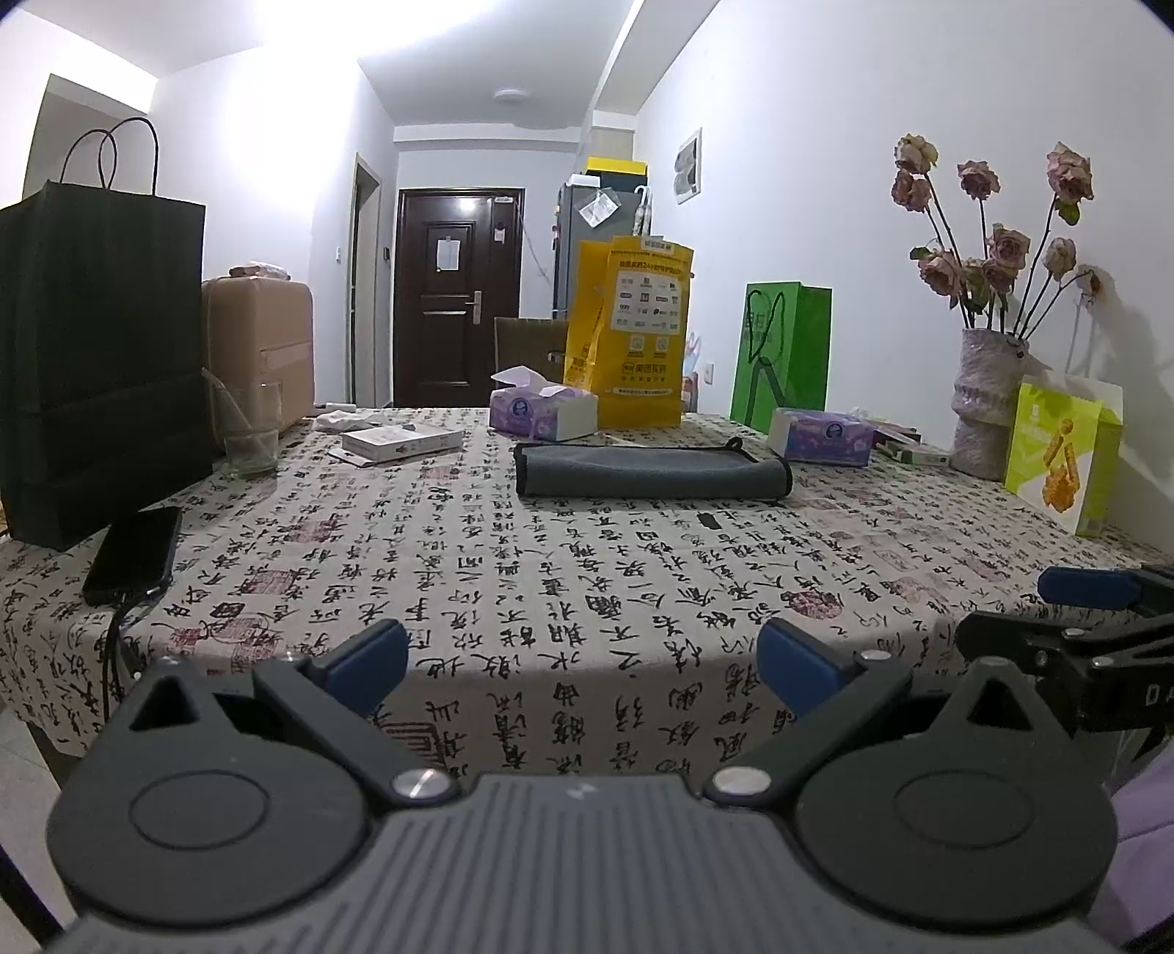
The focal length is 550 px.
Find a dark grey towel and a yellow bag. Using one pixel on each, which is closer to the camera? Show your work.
Dark grey towel: at (727, 472), depth: about 54.7 cm
Yellow bag: at (629, 316), depth: about 79.1 cm
Depths: 54.7 < 79.1
Closer: dark grey towel
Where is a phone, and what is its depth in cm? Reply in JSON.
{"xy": [136, 555], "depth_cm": 31.0}
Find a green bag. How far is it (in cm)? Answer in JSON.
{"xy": [784, 349], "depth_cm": 85.1}
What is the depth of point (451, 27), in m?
2.30
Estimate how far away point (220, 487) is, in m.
0.49
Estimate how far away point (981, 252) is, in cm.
77.2
